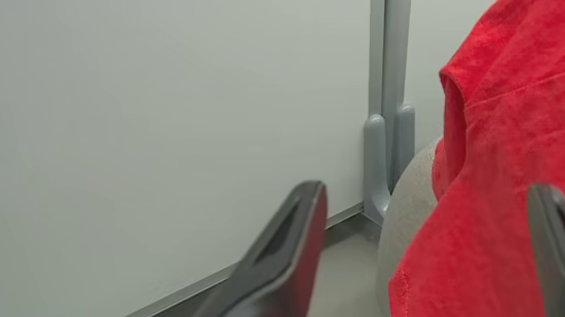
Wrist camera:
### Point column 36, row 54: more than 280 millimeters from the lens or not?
Yes

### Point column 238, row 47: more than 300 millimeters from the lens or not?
Yes

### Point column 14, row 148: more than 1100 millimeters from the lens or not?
No

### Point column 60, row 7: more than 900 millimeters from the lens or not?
No

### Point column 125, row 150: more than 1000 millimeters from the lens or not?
No

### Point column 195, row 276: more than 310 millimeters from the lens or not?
Yes

